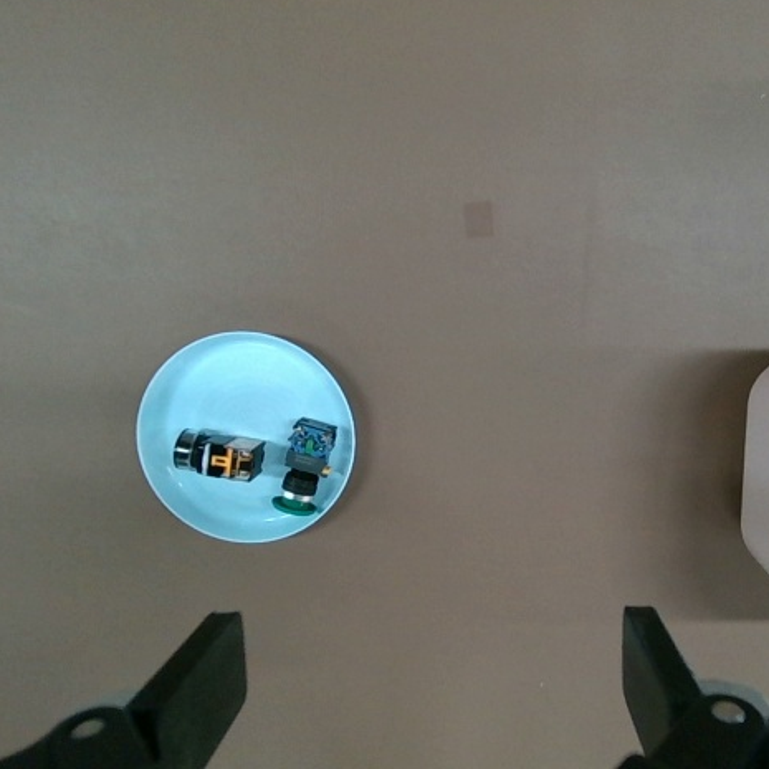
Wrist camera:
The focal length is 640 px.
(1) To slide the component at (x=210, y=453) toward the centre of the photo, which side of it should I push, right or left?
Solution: left
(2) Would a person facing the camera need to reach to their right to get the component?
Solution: yes
